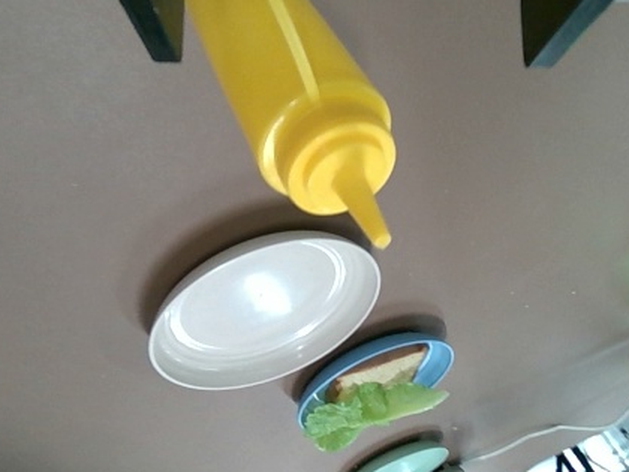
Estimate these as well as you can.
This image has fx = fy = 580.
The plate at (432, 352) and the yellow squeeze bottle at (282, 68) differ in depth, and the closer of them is the yellow squeeze bottle.
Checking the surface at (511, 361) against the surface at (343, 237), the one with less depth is the surface at (343, 237).
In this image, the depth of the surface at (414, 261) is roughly 542 mm.
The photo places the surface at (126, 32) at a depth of 283 mm.
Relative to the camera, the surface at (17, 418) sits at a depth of 487 mm.
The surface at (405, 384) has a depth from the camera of 665 mm.
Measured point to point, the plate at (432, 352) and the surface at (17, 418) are 434 mm apart.
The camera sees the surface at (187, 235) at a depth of 402 mm.
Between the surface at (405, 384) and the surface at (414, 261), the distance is 193 mm.
